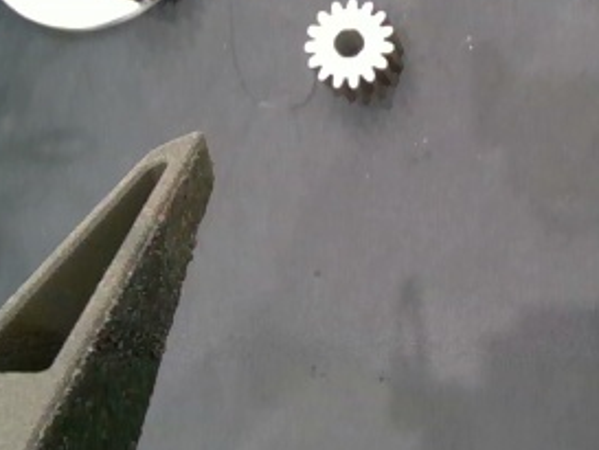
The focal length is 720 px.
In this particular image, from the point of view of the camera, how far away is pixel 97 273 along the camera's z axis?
103 millimetres

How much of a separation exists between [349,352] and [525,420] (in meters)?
0.09

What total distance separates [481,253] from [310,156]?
95 mm

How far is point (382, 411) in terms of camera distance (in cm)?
32.8

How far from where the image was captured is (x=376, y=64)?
0.32m

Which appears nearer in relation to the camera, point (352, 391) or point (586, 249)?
point (586, 249)

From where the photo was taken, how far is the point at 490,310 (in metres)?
0.32

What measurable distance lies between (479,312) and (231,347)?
0.12 meters

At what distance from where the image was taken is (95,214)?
104mm

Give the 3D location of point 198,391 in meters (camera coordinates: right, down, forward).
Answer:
(-0.046, 0.080, 0.359)

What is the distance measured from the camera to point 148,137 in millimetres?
381

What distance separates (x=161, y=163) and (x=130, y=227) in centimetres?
1.3

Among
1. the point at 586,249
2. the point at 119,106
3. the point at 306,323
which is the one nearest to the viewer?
the point at 586,249

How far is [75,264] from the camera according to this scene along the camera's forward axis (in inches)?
3.87

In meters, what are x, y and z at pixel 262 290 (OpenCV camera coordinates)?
(-0.016, 0.031, 0.352)

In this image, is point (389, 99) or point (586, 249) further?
point (389, 99)

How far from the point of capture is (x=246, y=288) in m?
0.35
